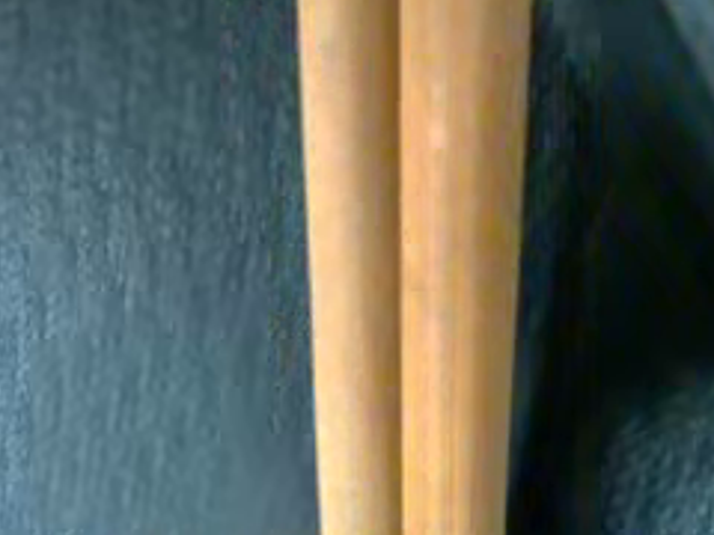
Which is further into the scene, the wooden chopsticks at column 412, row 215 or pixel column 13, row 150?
Pixel column 13, row 150 is further away.
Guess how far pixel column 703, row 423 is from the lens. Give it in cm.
8.6cm from the camera.
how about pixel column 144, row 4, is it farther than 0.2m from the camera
no
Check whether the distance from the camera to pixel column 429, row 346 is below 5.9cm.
no
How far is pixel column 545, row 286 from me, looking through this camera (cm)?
8.7cm.
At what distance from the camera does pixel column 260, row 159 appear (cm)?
Roughly 9.2cm from the viewpoint.
